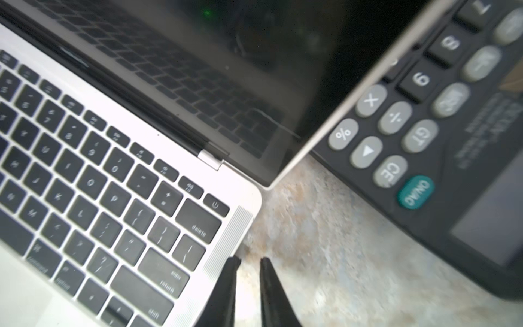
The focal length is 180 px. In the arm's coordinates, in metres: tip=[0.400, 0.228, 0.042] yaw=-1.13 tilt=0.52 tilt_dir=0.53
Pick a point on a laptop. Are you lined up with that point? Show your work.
Laptop: pixel (234, 226)
Going straight down, the gripper lands at: (253, 247)
Offset right in the image ≈ -0.012 m
Offset up in the image ≈ 0.014 m
Image right, in the arm's axes = (cos(yaw), sin(yaw)) = (cos(-1.13), sin(-1.13)) = (0.427, -0.904)
Image up, in the arm's axes = (-sin(yaw), cos(yaw)) = (0.904, 0.427)
Move = offset right × image right + offset up × image up = -0.012 × (0.427, -0.904) + 0.014 × (0.904, 0.427) = (0.008, 0.017) m
Target = tip + move = (0.400, 0.228) + (0.008, 0.017) = (0.408, 0.245) m
Length of the move = √(0.008² + 0.017²) = 0.019 m
Lined up (within 0.02 m)? 0.019 < 0.02, so yes
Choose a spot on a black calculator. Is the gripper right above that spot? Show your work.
Black calculator: pixel (453, 142)
Going straight down, the gripper lands at: (253, 247)
Offset right in the image ≈ 0.098 m
Offset up in the image ≈ 0.061 m
Image right, in the arm's axes = (cos(yaw), sin(yaw)) = (cos(-1.13), sin(-1.13)) = (0.427, -0.904)
Image up, in the arm's axes = (-sin(yaw), cos(yaw)) = (0.904, 0.427)
Move = offset right × image right + offset up × image up = 0.098 × (0.427, -0.904) + 0.061 × (0.904, 0.427) = (0.097, -0.063) m
Target = tip + move = (0.400, 0.228) + (0.097, -0.063) = (0.497, 0.165) m
Length of the move = √(0.097² + (-0.063)²) = 0.116 m
Lined up (within 0.02 m)? 0.116 ≥ 0.02, so no
